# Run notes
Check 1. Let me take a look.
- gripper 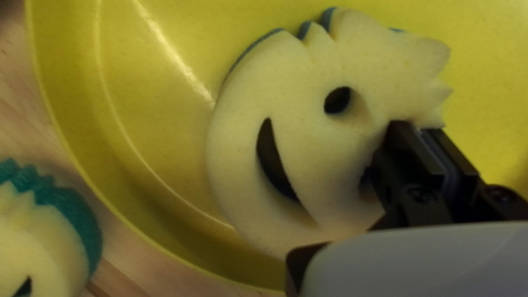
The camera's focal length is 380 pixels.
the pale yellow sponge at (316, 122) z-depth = 15.2 centimetres
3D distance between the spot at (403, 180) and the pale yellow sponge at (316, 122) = 4.1 centimetres
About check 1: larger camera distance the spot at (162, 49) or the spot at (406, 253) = the spot at (162, 49)
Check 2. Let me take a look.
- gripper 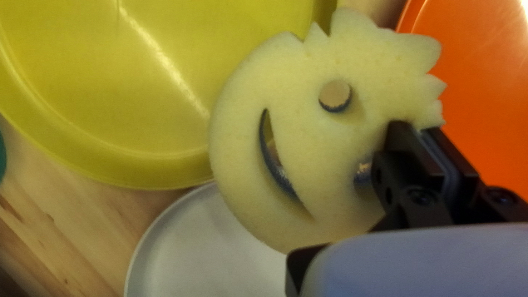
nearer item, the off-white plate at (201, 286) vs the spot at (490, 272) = the spot at (490, 272)
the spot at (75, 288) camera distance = 33.0 centimetres
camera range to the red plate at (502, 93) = 25.6 centimetres
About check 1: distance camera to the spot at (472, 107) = 18.1 centimetres
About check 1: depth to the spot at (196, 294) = 23.0 centimetres
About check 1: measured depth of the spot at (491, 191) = 11.5 centimetres
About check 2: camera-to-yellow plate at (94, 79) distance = 27.2 centimetres
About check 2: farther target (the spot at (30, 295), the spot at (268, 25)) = the spot at (30, 295)
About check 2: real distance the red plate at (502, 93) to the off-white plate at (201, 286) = 26.7 centimetres
